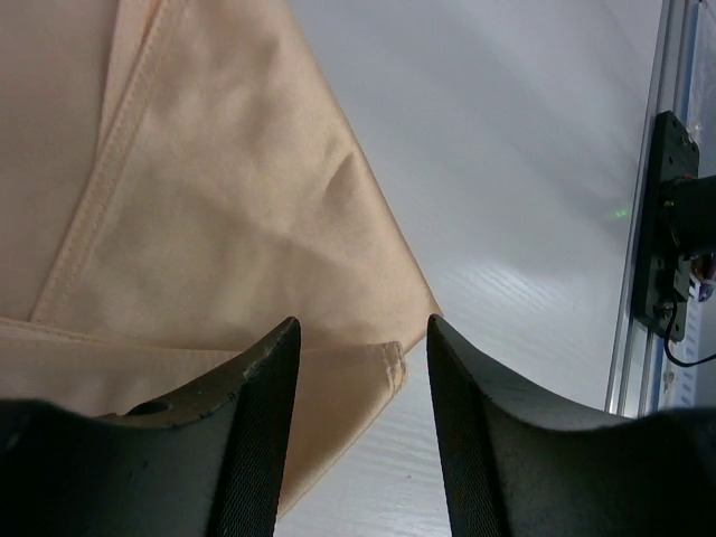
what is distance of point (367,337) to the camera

0.199 metres

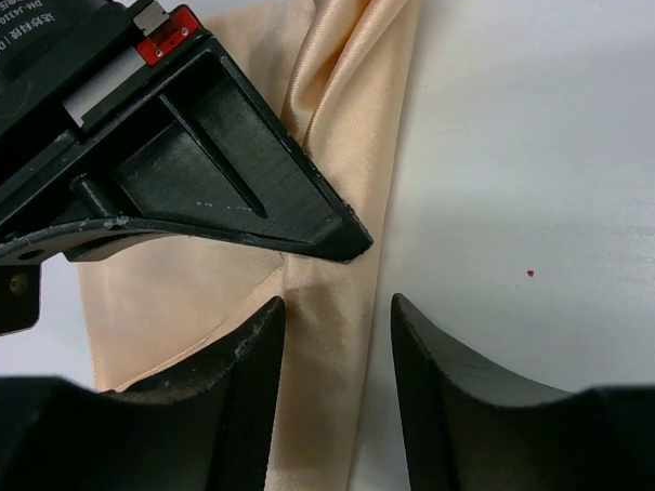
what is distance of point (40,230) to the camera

0.137 metres

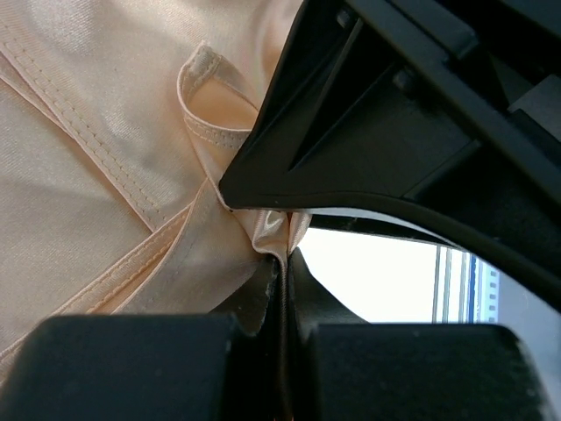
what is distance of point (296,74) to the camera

0.105 metres

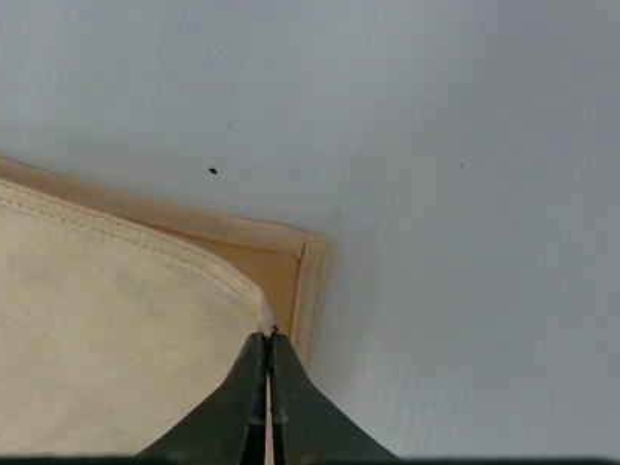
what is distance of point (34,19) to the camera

0.169 metres

